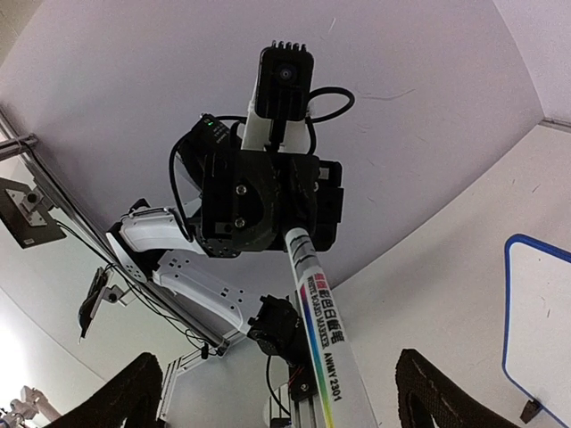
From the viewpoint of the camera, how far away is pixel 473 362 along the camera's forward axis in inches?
13.01

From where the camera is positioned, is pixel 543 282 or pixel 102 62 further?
pixel 102 62

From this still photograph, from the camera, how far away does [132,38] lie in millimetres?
494

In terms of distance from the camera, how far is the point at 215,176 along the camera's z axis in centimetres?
21.1

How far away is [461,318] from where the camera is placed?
0.399 m

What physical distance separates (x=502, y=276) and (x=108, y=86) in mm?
804

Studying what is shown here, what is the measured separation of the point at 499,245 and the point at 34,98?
1001 mm

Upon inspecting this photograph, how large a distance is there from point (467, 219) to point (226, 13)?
0.621 metres

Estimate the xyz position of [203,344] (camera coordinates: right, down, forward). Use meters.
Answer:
(-0.207, 0.355, 0.778)

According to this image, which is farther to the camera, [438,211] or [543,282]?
[438,211]

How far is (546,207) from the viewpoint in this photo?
0.404m

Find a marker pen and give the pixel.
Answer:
(314, 316)

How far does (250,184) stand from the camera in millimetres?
192

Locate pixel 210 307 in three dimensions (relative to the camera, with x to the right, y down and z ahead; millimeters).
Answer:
(-116, 155, 494)

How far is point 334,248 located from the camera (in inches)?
27.05

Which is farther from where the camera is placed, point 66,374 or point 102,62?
point 66,374

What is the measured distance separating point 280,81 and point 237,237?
0.353 feet

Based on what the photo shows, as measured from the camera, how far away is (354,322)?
56.3 centimetres
